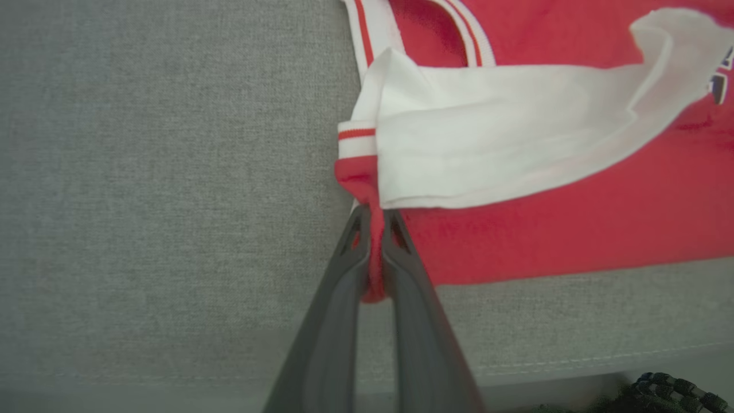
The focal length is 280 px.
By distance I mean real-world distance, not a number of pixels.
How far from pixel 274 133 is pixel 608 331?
19.5 centimetres

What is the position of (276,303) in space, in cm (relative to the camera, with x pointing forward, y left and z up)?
(12.6, 4.0, -4.8)

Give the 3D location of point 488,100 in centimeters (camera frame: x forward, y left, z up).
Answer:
(13.3, -5.9, 4.6)

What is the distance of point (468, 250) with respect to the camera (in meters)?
0.14

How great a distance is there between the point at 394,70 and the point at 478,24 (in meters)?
0.05

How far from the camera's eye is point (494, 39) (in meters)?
0.14

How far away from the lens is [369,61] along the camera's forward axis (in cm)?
12.9

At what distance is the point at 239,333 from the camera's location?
0.13 metres

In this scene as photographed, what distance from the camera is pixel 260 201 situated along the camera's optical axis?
126 mm

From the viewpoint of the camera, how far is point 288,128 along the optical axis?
12.9cm

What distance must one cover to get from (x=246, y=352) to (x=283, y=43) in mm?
146

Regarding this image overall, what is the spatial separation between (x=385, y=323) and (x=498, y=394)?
0.07 m

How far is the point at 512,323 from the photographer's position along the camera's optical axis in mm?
135

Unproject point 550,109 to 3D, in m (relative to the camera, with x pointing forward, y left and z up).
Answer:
(0.134, -0.090, 0.043)

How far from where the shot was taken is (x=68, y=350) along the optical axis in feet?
0.40

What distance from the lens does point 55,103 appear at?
12.6cm

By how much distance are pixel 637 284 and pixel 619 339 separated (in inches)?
1.21

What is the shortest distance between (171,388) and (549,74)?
23.6cm
